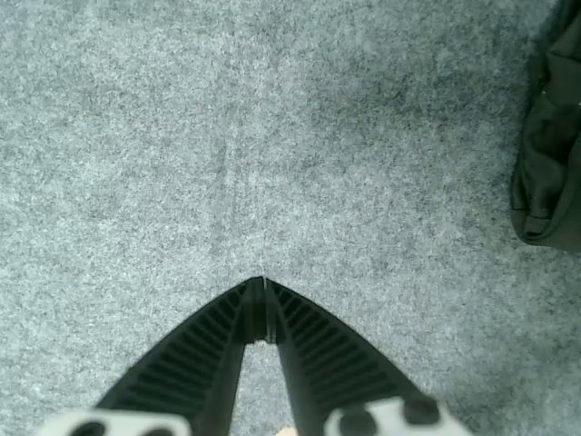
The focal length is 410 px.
1. What's the length of the vector from pixel [291, 202] to pixel [300, 359]?
a. 6.6 centimetres
b. 12.1 centimetres
b. 12.1 centimetres
2. What's the length of the vector from pixel [349, 141] to pixel [145, 408]?
a. 10.2 centimetres
b. 15.3 centimetres
b. 15.3 centimetres
3. What's the length of the vector from pixel [364, 351] to pixel [408, 400]? (Unit: cm)
1.7 centimetres
4. Need depth of pixel [364, 351] from the camera.
a. 26.4 centimetres
b. 44.6 centimetres
c. 9.2 centimetres
d. 15.6 centimetres
c. 9.2 centimetres
